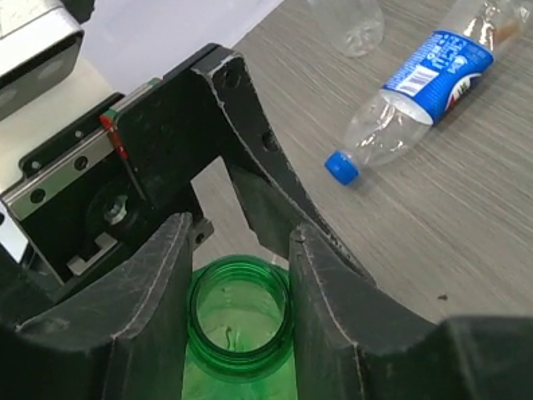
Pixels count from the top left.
Q1. For the blue cap at <339, 166> to end up at the blue label at <435, 76>, does it shift right or left?
A1. right

Q2. Vertically in the image, from the blue cap at <339, 166> to the blue label at <435, 76>: up or down?
A2. up

Q3. Hey, if I nudge the gripper 7 inches forward, are the fingertips going to end up past the blue label at <435, 76>? (yes/no)
A3. No.

